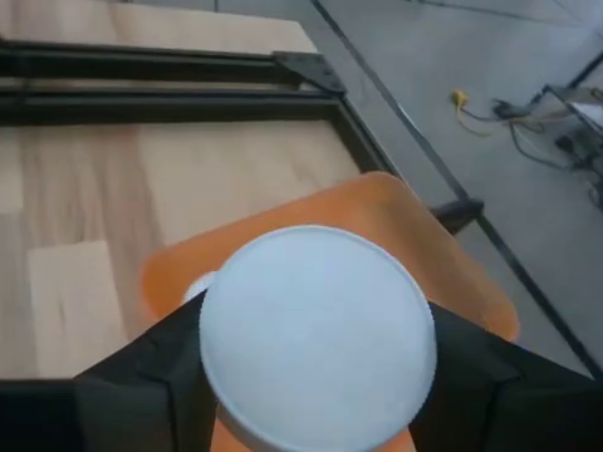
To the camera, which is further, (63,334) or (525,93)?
(525,93)

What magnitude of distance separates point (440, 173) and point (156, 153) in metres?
2.001

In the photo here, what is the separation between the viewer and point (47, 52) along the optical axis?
0.295 meters

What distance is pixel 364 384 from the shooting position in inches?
2.69

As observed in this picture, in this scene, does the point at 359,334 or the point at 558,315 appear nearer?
the point at 359,334

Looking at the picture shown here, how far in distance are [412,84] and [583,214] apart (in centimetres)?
122.7

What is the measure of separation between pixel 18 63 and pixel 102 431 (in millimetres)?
340

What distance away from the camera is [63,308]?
0.215 meters

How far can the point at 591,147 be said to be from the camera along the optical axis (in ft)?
9.431

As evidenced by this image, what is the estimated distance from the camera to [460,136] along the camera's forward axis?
244.1 cm

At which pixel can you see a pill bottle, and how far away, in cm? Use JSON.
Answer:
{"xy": [317, 338], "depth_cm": 7.1}

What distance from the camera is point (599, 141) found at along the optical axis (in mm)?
2876

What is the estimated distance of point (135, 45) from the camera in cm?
37.4

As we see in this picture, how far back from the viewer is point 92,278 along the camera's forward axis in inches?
9.10

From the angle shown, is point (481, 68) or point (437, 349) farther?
point (481, 68)

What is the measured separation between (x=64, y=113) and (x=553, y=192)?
266.0 centimetres

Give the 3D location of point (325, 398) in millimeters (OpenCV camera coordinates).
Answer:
(4, 28, 66)

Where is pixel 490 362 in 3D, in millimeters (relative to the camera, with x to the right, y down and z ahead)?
(29, 21, 65)
